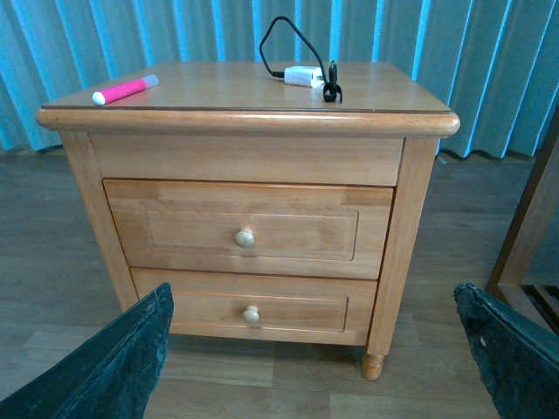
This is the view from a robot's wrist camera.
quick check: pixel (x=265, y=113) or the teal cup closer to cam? not in the image
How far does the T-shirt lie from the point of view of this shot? no T-shirt visible
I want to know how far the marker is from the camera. roughly 44.4 cm
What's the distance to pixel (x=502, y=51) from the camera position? roughly 126.5 cm
